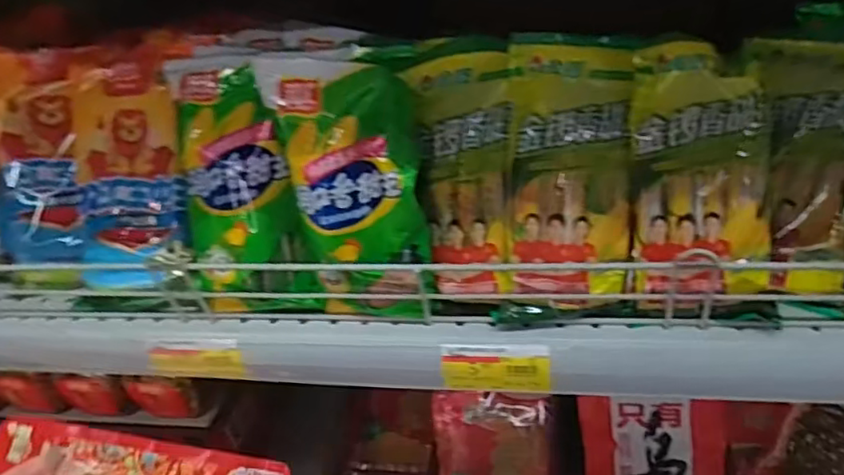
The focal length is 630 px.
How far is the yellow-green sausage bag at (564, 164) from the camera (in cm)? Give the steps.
Endpoints: (570, 35), (570, 293)
Real size: about 17.9 cm
Apparent size = 293 - 35 = 258 px
Depth = focal length * real size / apparent size = 630 * 17.9 / 258 = 43.7 cm
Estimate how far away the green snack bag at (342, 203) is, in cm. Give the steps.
Endpoints: (324, 59), (403, 317)
Real size: about 18.9 cm
Apparent size = sqrt((403 - 324)^2 + (317 - 59)^2) = 270 px
Depth = focal length * real size / apparent size = 630 * 18.9 / 270 = 44.1 cm
